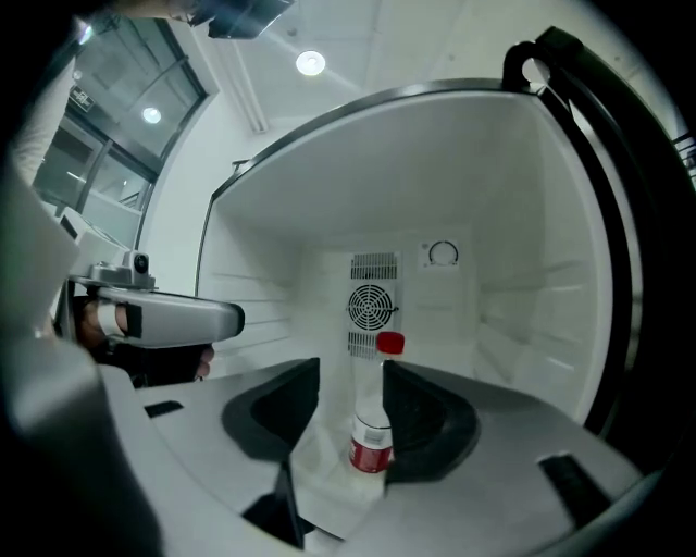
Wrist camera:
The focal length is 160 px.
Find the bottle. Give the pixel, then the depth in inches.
x=372, y=423, 10.3 inches

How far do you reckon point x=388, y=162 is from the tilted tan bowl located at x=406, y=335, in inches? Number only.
Not in frame.

